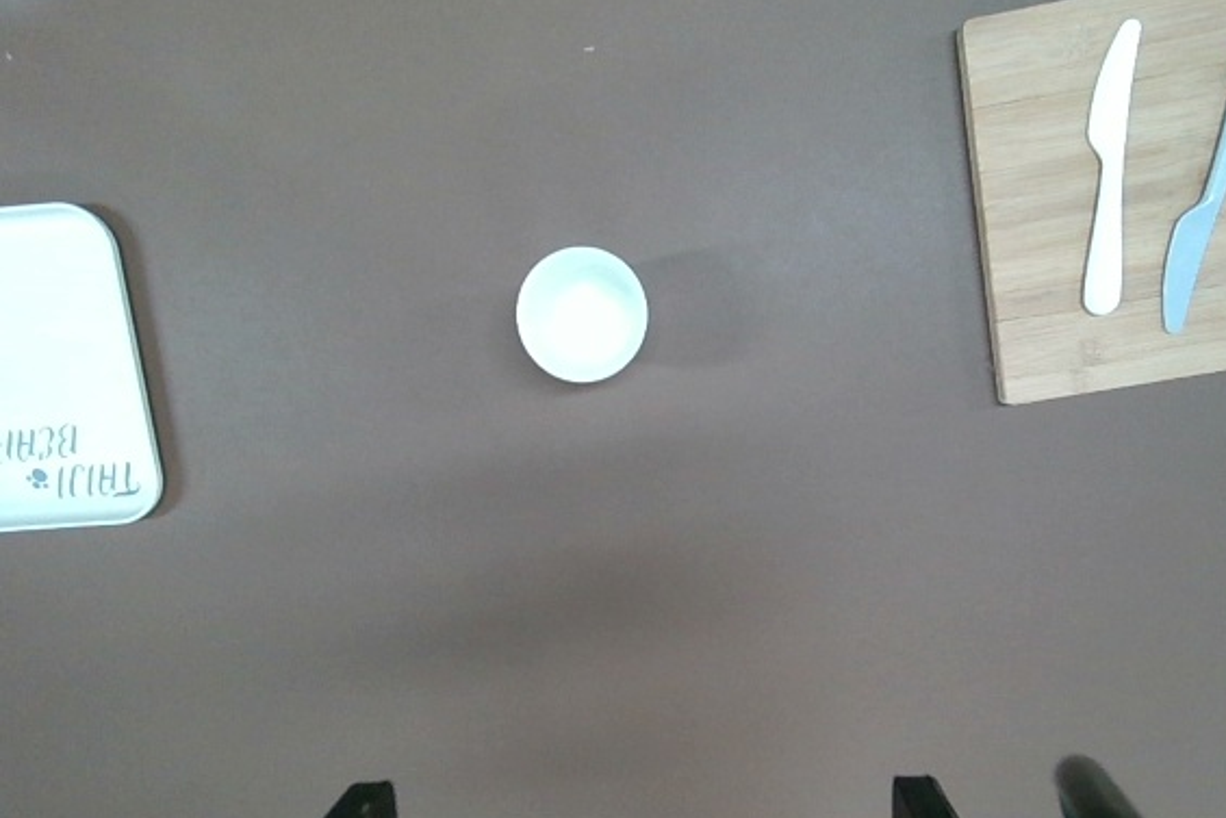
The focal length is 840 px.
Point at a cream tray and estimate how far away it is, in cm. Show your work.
Pixel: (64, 374)
Endpoints: (82, 209), (82, 526)
Size in pixels = 526 - 209 = 317 px
Actual size: about 22.1 cm
Distance = focal length * actual size / size in pixels = 840 * 22.1 / 317 = 58.6 cm
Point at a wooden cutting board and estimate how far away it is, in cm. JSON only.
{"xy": [1172, 181], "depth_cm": 51.6}
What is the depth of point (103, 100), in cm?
54.9
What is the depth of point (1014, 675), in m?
0.59
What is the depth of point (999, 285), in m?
0.53
